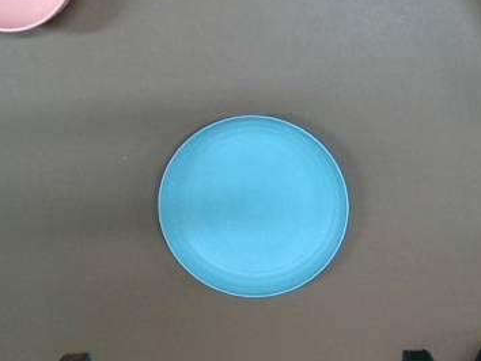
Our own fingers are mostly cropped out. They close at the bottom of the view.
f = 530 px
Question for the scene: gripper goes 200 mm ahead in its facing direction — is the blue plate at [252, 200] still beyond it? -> Yes
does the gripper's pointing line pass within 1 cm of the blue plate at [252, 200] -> No
